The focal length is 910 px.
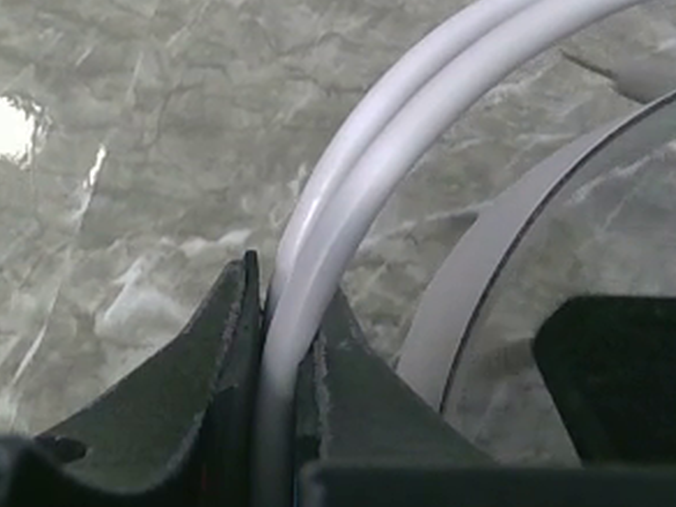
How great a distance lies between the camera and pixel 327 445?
0.078 metres

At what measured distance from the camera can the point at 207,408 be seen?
0.086 meters

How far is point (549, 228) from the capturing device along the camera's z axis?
27.5cm

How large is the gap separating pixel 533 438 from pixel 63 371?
13.7cm

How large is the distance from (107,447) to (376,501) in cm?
4.5

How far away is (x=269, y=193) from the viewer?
250mm

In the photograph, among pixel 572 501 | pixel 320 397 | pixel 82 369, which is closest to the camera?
pixel 572 501

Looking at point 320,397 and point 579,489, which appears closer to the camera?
point 579,489

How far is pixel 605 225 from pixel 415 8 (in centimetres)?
8.9

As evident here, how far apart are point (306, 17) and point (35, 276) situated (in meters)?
0.102

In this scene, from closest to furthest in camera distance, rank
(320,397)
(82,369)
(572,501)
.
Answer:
(572,501) < (320,397) < (82,369)

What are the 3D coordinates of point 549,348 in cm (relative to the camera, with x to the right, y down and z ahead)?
(3.5, 1.5, 15.2)

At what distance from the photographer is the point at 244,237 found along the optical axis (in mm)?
248

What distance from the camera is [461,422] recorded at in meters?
0.268

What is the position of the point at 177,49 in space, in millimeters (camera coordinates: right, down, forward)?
(-44, -55, 242)

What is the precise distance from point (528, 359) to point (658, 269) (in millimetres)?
53

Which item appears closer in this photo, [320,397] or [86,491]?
[86,491]

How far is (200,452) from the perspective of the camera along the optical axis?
74mm

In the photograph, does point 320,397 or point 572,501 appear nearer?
point 572,501

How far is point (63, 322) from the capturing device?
236 millimetres

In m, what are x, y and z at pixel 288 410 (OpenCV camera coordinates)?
(-0.005, 0.015, 0.091)

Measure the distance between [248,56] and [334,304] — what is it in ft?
0.470

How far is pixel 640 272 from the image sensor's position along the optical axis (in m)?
0.285
